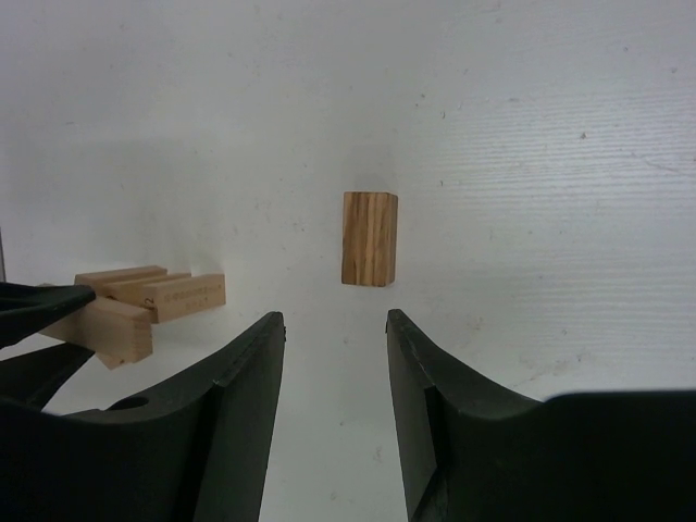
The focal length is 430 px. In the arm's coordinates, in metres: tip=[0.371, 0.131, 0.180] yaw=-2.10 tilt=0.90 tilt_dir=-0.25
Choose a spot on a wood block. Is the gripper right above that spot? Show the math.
Wood block: pixel (368, 211)
Where the gripper would land: (416, 287)
Offset right in the picture: about -0.023 m
Offset up in the picture: about 0.050 m
Picture right, in the arm's axes = (cos(yaw), sin(yaw)) = (cos(-2.10), sin(-2.10)) = (-0.505, -0.863)
Picture up, in the arm's axes = (-sin(yaw), cos(yaw)) = (0.863, -0.505)
Move = offset right * picture right + offset up * picture up = -0.023 * (-0.505, -0.863) + 0.050 * (0.863, -0.505) = (0.055, -0.005) m
New position = tip + move = (0.371, 0.131) + (0.055, -0.005) = (0.426, 0.126) m
Distance to move = sqrt(0.055^2 + (-0.005)^2) = 0.055 m
Lined up (within 0.02 m)? 0.055 >= 0.02, so no
